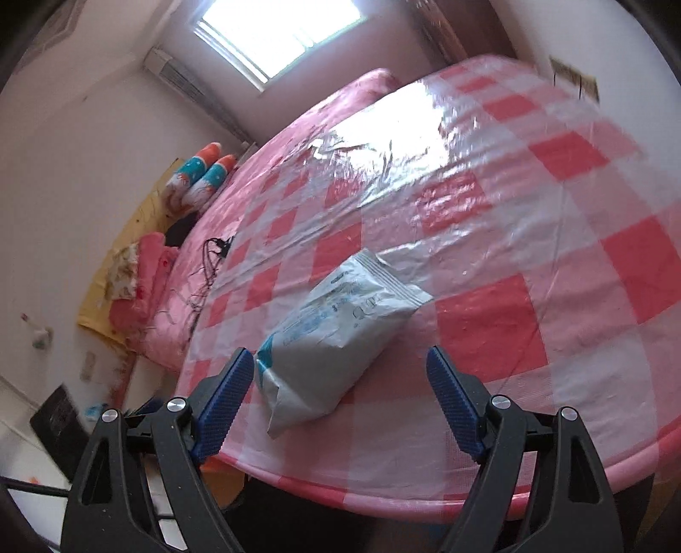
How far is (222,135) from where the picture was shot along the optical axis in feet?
8.55

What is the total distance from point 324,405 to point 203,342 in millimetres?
265

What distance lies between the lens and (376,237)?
219 mm

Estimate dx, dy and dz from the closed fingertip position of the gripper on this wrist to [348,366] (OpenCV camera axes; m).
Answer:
(0.002, 0.013, 0.017)

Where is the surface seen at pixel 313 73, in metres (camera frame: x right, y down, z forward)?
(-0.297, -2.079, 1.999)

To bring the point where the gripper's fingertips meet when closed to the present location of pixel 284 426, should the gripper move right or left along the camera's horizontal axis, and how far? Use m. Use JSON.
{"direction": "left", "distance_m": 0.038}

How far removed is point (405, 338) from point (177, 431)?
129 millimetres

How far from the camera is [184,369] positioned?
338 millimetres

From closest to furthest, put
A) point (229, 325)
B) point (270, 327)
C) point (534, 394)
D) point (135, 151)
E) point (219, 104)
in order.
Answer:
point (534, 394)
point (270, 327)
point (229, 325)
point (135, 151)
point (219, 104)

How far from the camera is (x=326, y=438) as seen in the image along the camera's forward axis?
14.5 cm

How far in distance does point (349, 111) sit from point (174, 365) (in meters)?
1.24

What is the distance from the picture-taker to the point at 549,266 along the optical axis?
4.44 inches

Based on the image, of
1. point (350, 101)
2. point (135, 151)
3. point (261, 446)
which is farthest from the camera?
point (135, 151)

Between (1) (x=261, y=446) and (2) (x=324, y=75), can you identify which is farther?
(2) (x=324, y=75)

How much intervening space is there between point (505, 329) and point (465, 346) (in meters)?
0.02

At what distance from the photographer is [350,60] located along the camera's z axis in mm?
1837

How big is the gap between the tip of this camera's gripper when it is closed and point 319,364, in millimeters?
30

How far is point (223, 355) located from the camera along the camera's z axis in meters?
0.28

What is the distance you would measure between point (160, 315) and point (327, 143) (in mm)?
1258

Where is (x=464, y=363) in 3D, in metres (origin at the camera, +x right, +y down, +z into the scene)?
(0.063, 0.043, 0.121)

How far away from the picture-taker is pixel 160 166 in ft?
6.58

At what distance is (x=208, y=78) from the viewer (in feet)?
6.64

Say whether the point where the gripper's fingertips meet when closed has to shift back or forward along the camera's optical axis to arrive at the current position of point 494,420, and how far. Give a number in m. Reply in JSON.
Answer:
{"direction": "back", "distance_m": 0.068}

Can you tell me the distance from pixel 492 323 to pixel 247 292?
282 millimetres

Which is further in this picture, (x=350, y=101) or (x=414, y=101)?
(x=350, y=101)

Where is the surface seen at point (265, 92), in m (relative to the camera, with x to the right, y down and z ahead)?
(-0.842, -2.057, 2.220)

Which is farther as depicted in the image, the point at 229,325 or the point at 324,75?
the point at 324,75
